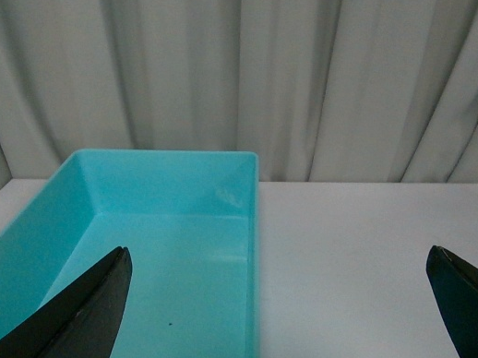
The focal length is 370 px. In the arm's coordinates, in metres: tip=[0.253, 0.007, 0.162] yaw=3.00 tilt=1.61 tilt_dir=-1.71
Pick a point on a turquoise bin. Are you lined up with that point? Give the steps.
Turquoise bin: pixel (213, 341)
Going straight down, the gripper lands: below the image
Error right in the image ≈ -0.030 m
Error up in the image ≈ 0.161 m
Image right, in the arm's axes = (cos(yaw), sin(yaw)) = (cos(3.00), sin(3.00)) = (-0.990, 0.141)
Image up, in the arm's axes = (-sin(yaw), cos(yaw)) = (-0.141, -0.990)
Move = error right × image right + error up × image up = -0.030 × (-0.990, 0.141) + 0.161 × (-0.141, -0.990) = (0.007, -0.164) m
New position = tip + move = (0.253, 0.007) + (0.007, -0.164) = (0.260, -0.157) m
Distance to move = √(0.007² + (-0.164)²) = 0.164 m
Lined up (within 0.02 m)? 0.164 ≥ 0.02, so no
